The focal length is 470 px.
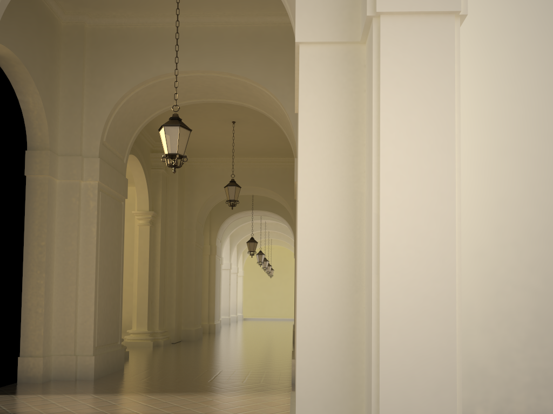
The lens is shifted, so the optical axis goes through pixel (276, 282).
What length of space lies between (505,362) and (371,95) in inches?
130

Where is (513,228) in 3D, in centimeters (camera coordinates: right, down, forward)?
(261, -59, 521)

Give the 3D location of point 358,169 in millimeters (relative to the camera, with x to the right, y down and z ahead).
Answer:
(678, -930, 3892)

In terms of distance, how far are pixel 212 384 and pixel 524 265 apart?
5145mm

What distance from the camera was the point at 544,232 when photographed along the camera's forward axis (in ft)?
17.0

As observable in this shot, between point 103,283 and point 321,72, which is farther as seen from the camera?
point 103,283

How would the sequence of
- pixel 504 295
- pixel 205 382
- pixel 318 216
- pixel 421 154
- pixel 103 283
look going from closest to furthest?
pixel 421 154, pixel 318 216, pixel 504 295, pixel 205 382, pixel 103 283

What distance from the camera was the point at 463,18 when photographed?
357 cm

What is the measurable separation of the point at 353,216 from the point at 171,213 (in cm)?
1310

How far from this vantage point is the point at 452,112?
11.4 feet

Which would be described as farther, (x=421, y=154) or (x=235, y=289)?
(x=235, y=289)

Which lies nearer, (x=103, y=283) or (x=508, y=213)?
(x=508, y=213)

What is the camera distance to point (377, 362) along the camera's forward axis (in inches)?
136

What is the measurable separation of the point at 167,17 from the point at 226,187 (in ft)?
17.4

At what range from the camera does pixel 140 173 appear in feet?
47.4

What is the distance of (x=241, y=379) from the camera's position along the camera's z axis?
28.2 ft

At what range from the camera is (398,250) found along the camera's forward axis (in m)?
3.45

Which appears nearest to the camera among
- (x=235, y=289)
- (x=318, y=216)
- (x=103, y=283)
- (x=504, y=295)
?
(x=318, y=216)

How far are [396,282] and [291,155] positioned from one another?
1390cm

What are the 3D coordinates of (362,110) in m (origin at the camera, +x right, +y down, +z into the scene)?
(0.71, -1.43, 3.91)

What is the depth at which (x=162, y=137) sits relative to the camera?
22.8 feet

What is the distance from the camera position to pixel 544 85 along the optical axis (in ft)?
17.3

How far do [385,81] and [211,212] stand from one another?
18612 millimetres
